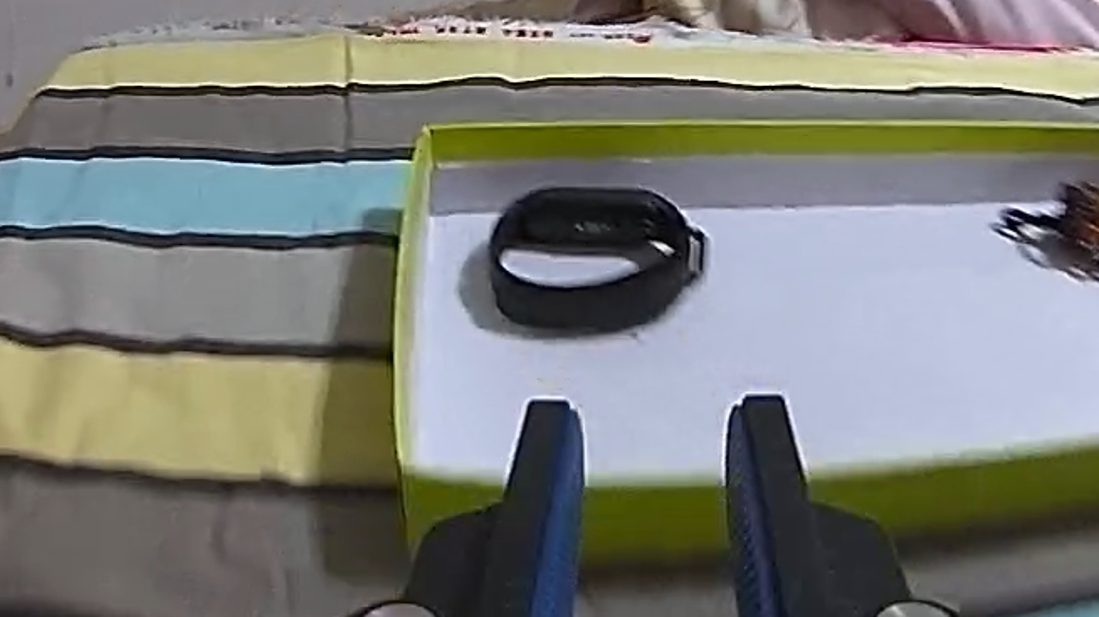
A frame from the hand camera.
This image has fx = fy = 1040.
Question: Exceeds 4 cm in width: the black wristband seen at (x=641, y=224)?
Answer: Yes

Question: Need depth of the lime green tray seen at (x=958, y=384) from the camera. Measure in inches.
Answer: Around 11.6 in

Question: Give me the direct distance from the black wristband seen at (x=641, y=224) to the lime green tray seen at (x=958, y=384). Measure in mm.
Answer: Around 110 mm

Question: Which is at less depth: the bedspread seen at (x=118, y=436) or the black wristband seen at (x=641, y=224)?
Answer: The bedspread

